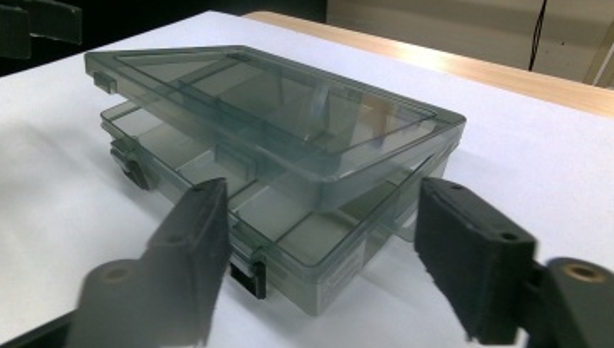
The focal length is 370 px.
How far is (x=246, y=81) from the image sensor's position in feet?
0.91

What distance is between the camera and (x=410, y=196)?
0.18 meters

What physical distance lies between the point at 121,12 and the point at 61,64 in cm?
40.3

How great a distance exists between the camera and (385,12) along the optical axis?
58.94 inches

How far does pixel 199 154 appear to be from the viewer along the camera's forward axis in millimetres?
245

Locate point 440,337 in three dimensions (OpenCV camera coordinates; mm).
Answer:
(58, 71, 158)

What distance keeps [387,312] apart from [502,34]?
4.610ft

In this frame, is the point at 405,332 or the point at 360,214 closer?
the point at 405,332

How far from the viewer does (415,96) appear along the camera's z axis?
32.5 cm

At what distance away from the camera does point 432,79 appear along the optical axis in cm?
34.8

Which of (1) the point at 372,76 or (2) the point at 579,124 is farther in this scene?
(1) the point at 372,76

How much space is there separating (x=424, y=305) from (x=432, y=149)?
0.08 m

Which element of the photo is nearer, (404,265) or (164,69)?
(404,265)

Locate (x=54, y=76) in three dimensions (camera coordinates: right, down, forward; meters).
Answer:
(-0.286, -0.111, 0.399)

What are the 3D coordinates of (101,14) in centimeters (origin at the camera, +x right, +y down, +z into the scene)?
(-42.0, -32.6, 72.5)

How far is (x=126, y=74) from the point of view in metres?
0.20

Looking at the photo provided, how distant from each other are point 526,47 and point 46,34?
56.23 inches

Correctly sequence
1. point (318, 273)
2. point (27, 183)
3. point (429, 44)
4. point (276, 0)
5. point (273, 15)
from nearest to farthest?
point (318, 273) → point (27, 183) → point (273, 15) → point (276, 0) → point (429, 44)

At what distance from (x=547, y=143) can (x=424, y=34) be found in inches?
52.39

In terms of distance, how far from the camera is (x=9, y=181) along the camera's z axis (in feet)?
0.83

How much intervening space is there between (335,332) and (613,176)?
0.20m

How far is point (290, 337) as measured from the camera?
160 mm

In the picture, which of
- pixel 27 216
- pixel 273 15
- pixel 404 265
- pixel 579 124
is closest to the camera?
pixel 404 265
